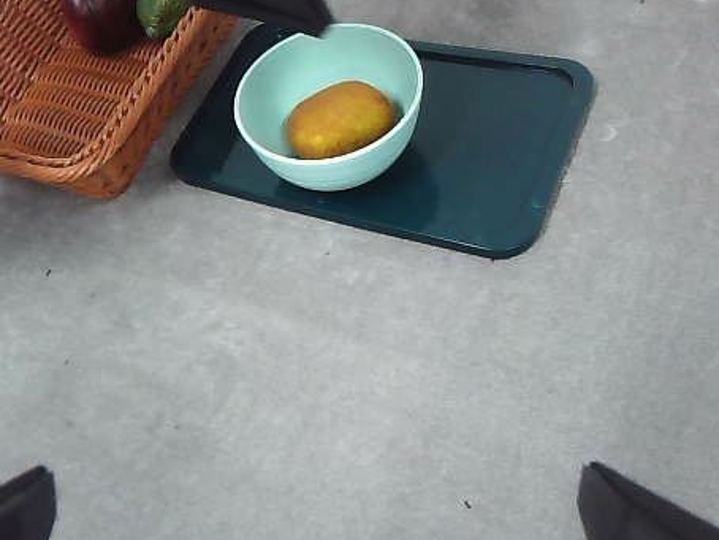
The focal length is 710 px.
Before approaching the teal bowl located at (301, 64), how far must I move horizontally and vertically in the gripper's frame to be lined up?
left: 10 mm and up: 56 mm
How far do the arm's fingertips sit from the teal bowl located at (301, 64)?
411 mm
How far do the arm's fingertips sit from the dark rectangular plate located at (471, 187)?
362 mm
